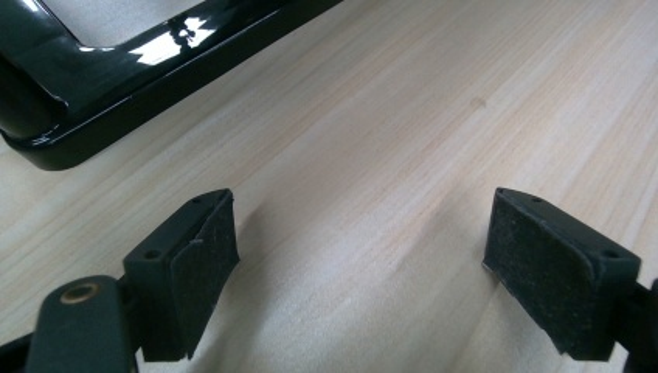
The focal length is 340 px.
sensor-to-point at 171,352 distance - 6 cm
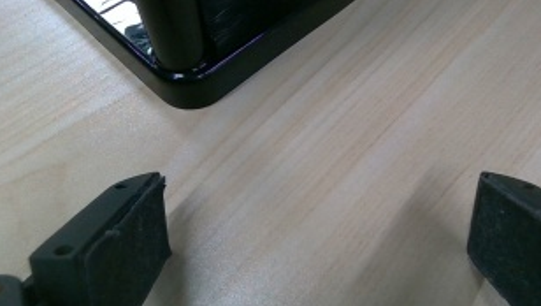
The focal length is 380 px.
sensor-to-point at 197,32 distance - 11 cm
